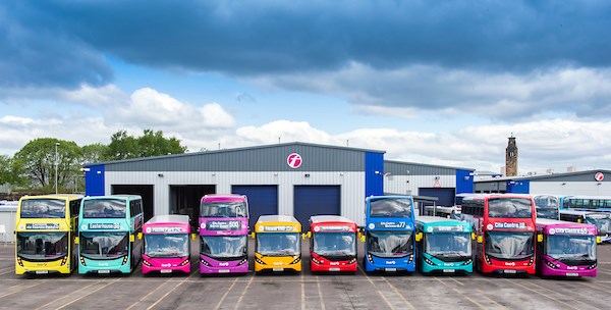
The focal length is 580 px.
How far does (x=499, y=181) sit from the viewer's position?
212 ft

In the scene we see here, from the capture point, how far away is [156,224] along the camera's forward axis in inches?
1051

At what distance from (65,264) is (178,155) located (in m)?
19.1

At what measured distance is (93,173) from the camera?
4581 cm

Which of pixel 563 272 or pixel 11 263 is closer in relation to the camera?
pixel 563 272

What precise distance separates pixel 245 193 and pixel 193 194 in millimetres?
15313

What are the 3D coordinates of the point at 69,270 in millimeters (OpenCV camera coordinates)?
(-11144, 5464, 27453)

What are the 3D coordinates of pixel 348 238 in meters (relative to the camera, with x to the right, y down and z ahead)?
(2.04, 3.91, 27.36)

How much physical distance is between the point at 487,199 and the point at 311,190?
20.9 m

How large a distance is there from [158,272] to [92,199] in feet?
15.6

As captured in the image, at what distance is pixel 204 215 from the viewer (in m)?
28.3

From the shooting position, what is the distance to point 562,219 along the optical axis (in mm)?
47062

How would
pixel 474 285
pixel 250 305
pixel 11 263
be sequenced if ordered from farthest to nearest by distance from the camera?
pixel 11 263
pixel 474 285
pixel 250 305

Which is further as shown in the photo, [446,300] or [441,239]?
[441,239]

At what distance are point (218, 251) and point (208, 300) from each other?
604 centimetres

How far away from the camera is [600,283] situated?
83.5ft

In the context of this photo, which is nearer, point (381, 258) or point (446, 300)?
point (446, 300)

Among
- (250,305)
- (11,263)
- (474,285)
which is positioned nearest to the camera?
(250,305)

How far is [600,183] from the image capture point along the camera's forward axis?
6028 cm

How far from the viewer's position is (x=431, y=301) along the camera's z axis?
810 inches

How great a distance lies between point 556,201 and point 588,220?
13.8 feet

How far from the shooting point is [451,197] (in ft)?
181

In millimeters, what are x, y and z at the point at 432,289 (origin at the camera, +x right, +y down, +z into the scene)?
(5103, 5390, 23375)
